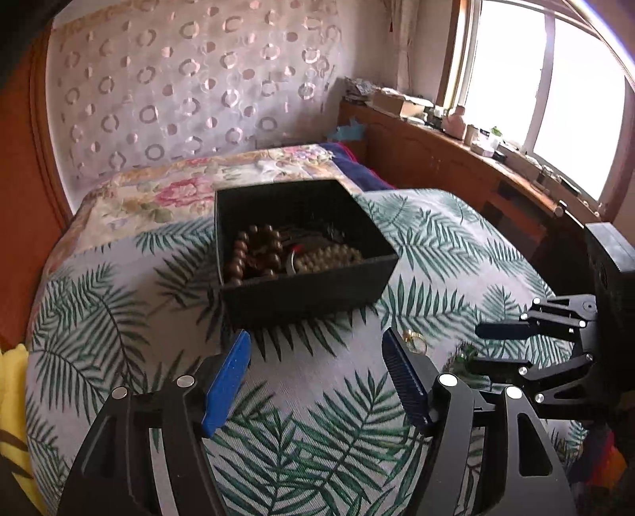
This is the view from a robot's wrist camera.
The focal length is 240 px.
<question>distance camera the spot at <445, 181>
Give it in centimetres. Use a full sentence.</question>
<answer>From the viewpoint of this photo, the spot at <445, 181> is 122.7 centimetres away.</answer>
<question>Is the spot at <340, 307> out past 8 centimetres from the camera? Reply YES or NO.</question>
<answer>YES</answer>
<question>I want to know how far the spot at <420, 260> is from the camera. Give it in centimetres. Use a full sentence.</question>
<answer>The camera is separated from the spot at <420, 260> by 25.8 centimetres.</answer>
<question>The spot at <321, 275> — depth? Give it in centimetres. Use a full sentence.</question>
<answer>In camera coordinates, the spot at <321, 275> has a depth of 15.5 centimetres.</answer>
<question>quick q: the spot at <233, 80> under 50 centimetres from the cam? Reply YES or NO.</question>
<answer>NO</answer>
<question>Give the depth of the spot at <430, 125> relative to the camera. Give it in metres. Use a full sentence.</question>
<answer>From the lens, the spot at <430, 125> is about 1.367 metres away.</answer>
